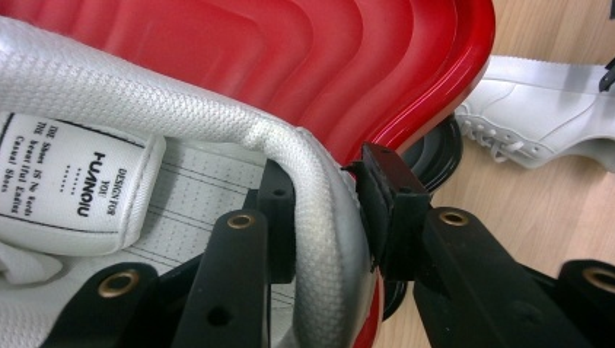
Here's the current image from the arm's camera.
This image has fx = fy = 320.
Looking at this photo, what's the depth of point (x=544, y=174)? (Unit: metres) 0.408 m
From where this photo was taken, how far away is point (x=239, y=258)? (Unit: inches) 2.5 in
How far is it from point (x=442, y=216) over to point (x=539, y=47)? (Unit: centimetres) 50.2 cm
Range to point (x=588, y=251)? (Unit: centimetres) 37.7 cm
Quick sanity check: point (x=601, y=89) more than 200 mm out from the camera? yes
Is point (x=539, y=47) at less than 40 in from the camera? yes
